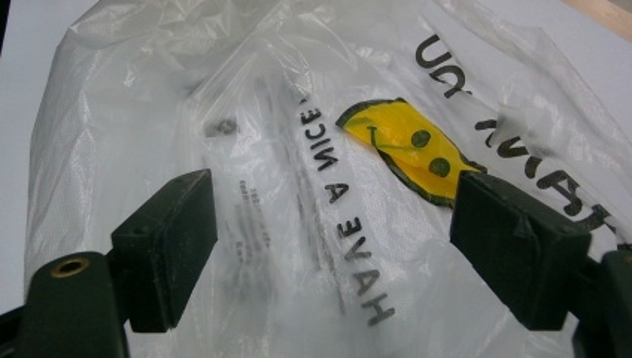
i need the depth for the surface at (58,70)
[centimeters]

14.3 centimeters

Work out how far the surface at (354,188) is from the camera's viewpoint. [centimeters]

18.8 centimeters

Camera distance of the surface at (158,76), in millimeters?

178 millimeters

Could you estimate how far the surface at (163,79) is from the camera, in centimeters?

18.2 centimeters

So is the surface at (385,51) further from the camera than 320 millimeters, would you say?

no

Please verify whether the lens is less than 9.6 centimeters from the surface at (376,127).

no

